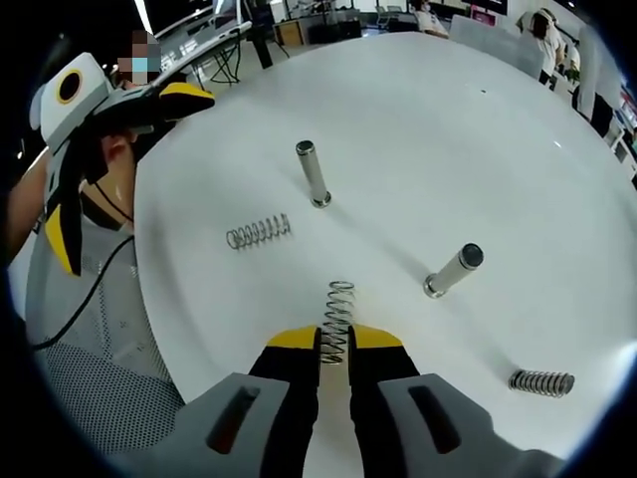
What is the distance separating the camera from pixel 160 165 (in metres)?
0.28

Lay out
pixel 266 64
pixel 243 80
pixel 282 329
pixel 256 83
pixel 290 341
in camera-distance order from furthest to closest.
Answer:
pixel 266 64 > pixel 243 80 > pixel 256 83 > pixel 282 329 > pixel 290 341

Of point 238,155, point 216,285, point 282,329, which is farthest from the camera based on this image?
point 238,155

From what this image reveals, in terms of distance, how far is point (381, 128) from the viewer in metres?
0.21

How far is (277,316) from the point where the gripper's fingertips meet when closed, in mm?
39

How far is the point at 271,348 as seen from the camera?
8.0 cm

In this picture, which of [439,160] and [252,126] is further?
[252,126]

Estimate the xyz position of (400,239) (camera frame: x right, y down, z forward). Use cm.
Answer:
(5.2, 0.3, 14.3)

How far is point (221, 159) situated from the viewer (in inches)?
9.03

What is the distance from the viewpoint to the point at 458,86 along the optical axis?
25.4 cm

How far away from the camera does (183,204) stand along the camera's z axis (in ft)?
0.67

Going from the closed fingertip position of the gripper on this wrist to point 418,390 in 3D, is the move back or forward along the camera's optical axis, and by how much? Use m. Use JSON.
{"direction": "back", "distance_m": 0.076}

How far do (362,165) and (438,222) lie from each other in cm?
8.3

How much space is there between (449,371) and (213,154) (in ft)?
1.10

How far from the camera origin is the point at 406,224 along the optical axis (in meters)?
0.15

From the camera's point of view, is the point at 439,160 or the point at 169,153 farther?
the point at 169,153

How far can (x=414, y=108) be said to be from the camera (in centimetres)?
22.2

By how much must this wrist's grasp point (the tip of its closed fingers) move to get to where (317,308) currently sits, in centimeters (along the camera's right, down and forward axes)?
(-1.1, -1.5, 0.5)

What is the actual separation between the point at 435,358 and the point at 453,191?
5.15 inches

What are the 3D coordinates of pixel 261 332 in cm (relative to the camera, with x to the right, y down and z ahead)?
(-4.5, 6.6, 12.7)

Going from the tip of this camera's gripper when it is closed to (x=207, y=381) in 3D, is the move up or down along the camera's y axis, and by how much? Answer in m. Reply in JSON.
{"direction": "down", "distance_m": 0.050}

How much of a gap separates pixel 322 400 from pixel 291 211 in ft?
0.47

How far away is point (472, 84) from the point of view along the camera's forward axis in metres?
0.26

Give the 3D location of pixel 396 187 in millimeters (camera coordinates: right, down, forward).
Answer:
(57, -39, 164)

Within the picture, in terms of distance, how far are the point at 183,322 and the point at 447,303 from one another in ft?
0.67

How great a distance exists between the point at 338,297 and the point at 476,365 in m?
0.11

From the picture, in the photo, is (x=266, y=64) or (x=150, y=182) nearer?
(x=150, y=182)
